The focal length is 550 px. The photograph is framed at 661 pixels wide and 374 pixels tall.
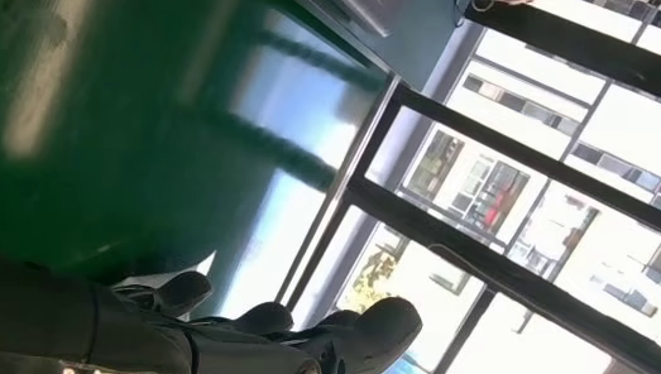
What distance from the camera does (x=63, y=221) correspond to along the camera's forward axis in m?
0.43

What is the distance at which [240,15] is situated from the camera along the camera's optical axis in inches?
19.16

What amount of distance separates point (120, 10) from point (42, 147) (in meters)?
0.11

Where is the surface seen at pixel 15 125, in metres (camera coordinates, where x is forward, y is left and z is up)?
(0.341, 0.210, 0.041)

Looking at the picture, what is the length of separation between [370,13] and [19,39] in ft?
1.00

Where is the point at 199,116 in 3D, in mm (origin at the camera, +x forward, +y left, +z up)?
(517, 128, 68)

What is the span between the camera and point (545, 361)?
10.843 feet

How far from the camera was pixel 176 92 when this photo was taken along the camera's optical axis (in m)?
0.47

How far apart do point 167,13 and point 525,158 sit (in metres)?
3.26

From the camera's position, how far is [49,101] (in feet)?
1.16

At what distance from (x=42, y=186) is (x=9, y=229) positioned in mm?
40

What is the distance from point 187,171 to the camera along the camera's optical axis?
0.55 metres

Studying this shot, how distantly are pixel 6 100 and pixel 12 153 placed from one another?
42mm

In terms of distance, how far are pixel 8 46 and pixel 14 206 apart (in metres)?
0.13

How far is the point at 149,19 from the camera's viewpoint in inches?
15.51

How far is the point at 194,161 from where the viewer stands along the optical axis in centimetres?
55.4

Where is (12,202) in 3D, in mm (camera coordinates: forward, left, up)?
(373, 233, -12)

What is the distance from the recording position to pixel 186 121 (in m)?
0.51
